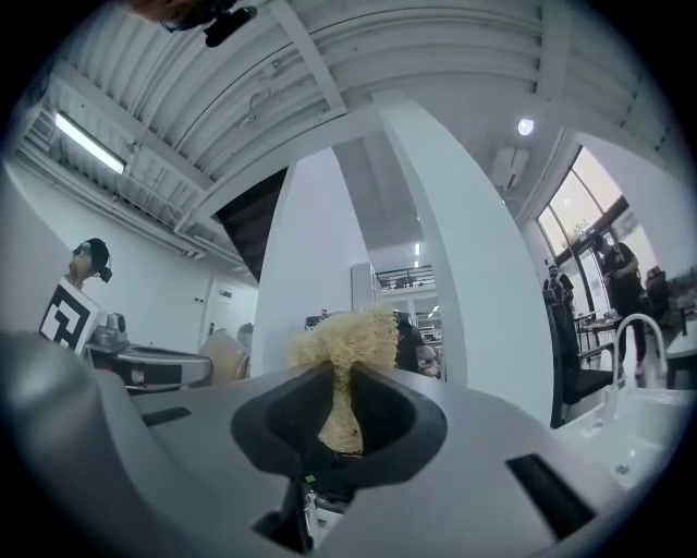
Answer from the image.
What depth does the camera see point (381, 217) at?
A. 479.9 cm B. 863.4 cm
A
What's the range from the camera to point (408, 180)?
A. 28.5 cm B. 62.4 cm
B
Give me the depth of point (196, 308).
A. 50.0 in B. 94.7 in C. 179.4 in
B
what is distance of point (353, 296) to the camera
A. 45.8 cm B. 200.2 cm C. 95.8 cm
B
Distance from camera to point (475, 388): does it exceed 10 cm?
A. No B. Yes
B
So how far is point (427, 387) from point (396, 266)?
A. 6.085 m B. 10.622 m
A
